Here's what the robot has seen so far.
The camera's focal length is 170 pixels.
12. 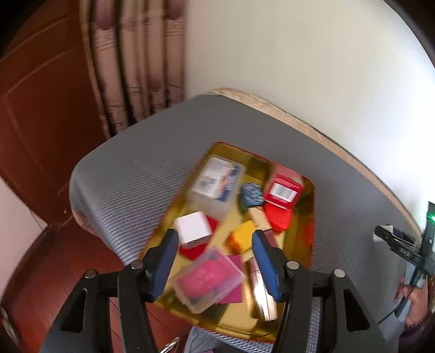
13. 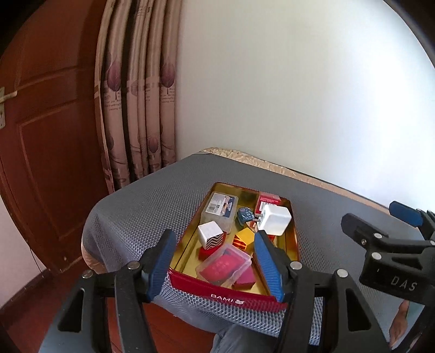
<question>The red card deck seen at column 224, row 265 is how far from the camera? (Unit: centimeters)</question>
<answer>21.8</answer>
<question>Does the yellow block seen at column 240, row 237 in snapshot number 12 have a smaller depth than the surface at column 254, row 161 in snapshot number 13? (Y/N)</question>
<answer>Y.</answer>
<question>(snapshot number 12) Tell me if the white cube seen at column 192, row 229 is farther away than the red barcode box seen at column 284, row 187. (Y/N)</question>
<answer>N.</answer>
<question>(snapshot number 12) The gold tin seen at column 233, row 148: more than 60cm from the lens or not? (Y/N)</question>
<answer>N.</answer>
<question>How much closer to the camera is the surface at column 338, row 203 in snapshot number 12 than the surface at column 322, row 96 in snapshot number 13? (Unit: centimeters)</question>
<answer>17.4</answer>
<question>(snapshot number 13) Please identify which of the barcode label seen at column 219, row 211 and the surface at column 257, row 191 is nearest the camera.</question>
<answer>barcode label seen at column 219, row 211</answer>
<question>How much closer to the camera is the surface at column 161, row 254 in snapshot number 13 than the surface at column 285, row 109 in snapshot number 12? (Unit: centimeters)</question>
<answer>41.7</answer>
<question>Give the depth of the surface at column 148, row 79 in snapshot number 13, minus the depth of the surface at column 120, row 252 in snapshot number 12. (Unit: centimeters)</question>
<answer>42.1</answer>
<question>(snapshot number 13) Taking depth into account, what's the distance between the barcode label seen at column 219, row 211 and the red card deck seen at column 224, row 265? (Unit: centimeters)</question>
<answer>11.0</answer>
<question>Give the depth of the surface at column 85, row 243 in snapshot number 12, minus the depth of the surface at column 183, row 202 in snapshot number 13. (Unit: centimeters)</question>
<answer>29.6</answer>
